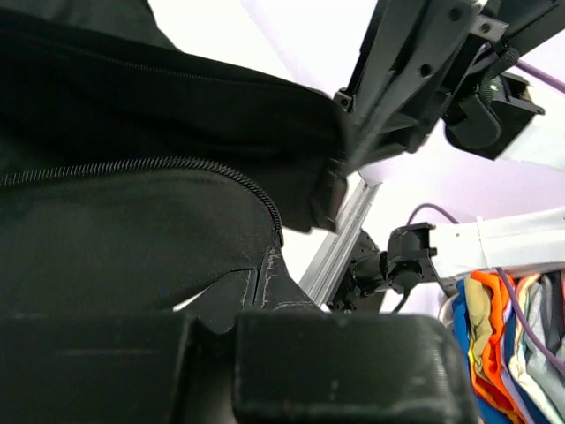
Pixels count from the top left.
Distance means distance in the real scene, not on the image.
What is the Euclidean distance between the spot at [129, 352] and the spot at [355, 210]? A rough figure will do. 68 cm
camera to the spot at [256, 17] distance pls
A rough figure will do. 72 cm
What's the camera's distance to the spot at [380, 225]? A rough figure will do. 72 cm
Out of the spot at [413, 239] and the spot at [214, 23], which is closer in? the spot at [413, 239]
